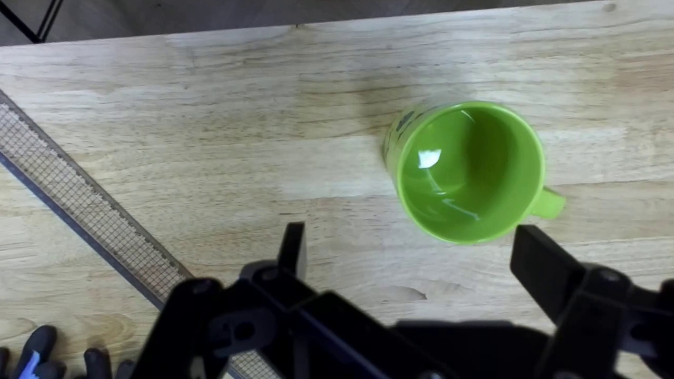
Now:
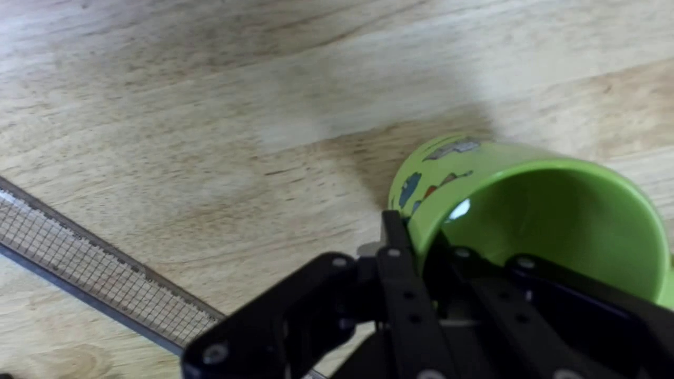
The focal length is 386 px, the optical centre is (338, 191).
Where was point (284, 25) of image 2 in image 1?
[311, 121]
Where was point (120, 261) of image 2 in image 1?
[163, 256]
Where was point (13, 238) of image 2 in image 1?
[93, 226]
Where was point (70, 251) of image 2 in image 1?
[129, 243]
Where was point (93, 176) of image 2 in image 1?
[161, 194]
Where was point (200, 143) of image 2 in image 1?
[240, 185]
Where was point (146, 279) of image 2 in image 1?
[178, 272]
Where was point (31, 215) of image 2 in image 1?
[110, 213]
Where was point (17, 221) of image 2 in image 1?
[99, 215]
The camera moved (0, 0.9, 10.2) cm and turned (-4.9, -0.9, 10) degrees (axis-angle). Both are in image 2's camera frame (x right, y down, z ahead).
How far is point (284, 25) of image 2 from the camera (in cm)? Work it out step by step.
Match in image 1: (311, 121)
Lens distortion: small
Without the rotation = (311, 121) rotated by (4.9, 0.9, -10) degrees = (302, 92)
Parallax in y = 92 − 25 = 67 px
Pixels from centre = 92 − 191 = -99 px
Depth = (focal length × move down − pixels from centre × move ahead) / parallax = (386 × 0.9 − (-99) × 10.2) / 67 = (347.4 − (-1009.8)) / 67 = 1357.2 / 67 = 20.3 cm
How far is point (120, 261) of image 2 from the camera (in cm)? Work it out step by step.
Match in image 1: (163, 256)
Lens distortion: small
Without the rotation = (163, 256) rotated by (4.9, 0.9, -10) degrees = (183, 250)
Parallax in x = 183 − 120 = 63 px
Pixels from centre = 183 − 338 = -155 px
Depth = (focal length × move right − pixels from centre × move ahead) / parallax = (386 × 0 − (-155) × 10.2) / 63 = (0 − (-1581)) / 63 = 1581 / 63 = 25.1 cm
